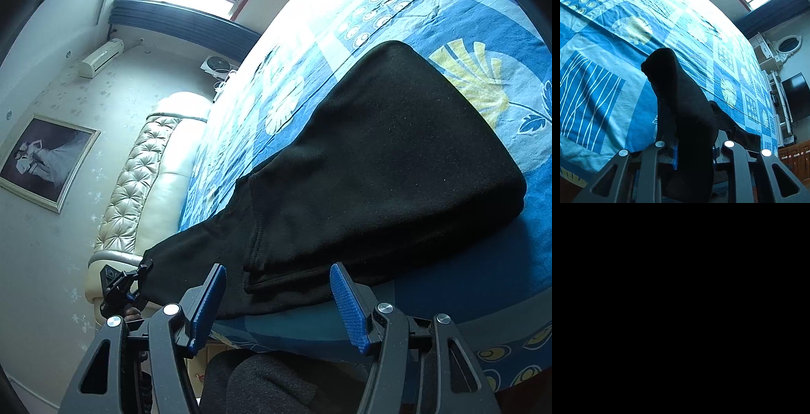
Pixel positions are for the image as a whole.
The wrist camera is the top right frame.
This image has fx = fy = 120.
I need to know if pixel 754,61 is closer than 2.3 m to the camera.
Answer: Yep
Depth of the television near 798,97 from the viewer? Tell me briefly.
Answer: From the lens, the television near 798,97 is about 1.40 m away.
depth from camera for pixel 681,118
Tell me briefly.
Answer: Looking through the camera, pixel 681,118 is about 0.09 m away.
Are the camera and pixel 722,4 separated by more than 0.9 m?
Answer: Yep
